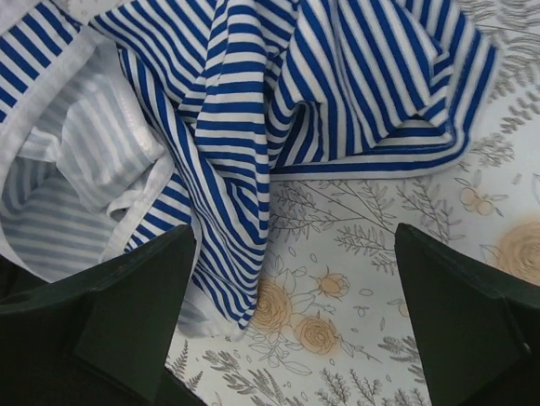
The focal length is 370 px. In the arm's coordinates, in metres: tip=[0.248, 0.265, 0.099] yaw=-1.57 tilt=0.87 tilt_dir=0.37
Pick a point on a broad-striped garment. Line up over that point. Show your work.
Broad-striped garment: at (322, 68)
Spot straight below the gripper: (350, 207)
Gap right in the image ≈ 0.002 m
Gap up in the image ≈ 0.072 m
Image right, in the arm's axes = (cos(yaw), sin(yaw)) = (cos(-1.57), sin(-1.57)) = (0.001, -1.000)
Image up, in the arm's axes = (-sin(yaw), cos(yaw)) = (1.000, 0.001)
Move = gap right × image right + gap up × image up = 0.002 × (0.001, -1.000) + 0.072 × (1.000, 0.001) = (0.072, -0.002) m
Goal = tip + move = (0.248, 0.265) + (0.072, -0.002) = (0.320, 0.263) m
Length of the move = √(0.072² + (-0.002)²) = 0.072 m
Lined up before the move (within 0.02 m)? 0.072 ≥ 0.02, so no
